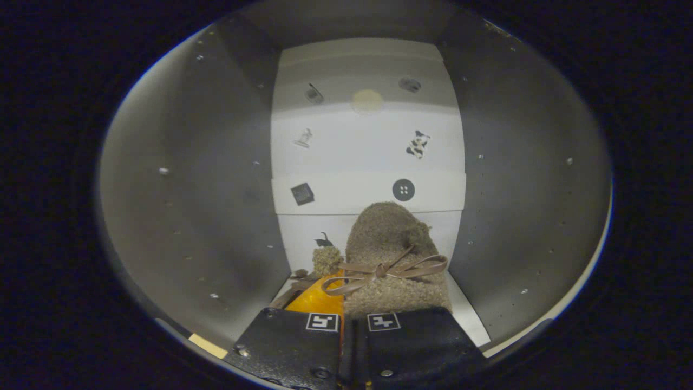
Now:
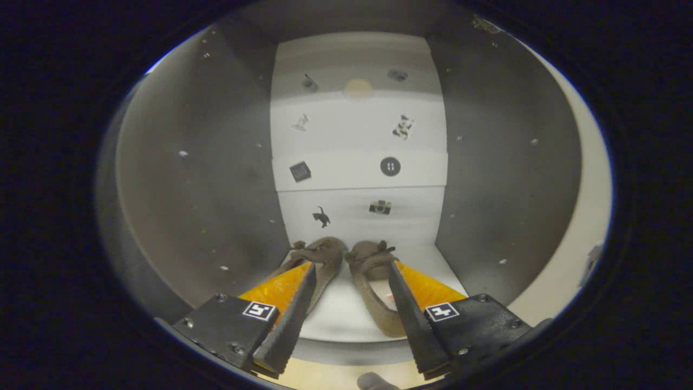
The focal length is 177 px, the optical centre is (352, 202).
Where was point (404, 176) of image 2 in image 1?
[418, 200]
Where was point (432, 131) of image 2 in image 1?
[449, 148]
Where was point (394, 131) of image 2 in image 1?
[407, 149]
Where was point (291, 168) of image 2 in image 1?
[293, 189]
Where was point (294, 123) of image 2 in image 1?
[296, 138]
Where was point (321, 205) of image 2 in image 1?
[325, 231]
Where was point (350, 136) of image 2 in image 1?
[358, 155]
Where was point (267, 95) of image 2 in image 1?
[268, 107]
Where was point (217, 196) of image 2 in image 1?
[206, 220]
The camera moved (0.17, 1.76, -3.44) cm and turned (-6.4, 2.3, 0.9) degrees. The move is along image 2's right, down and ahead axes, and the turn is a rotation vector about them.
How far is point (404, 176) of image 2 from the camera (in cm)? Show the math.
Match in image 1: (418, 200)
Lens distortion: small
Corrected for the turn = (418, 200) rotated by (6.4, -2.3, -0.9) degrees = (410, 179)
Shift in x = 410 - 404 = 6 px, too small to triangulate
Depth by eye ≈ 32.0 cm
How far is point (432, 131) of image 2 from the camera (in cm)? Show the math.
Match in image 1: (449, 148)
Lens distortion: too large to triangulate
Depth by eye ≈ 28.5 cm
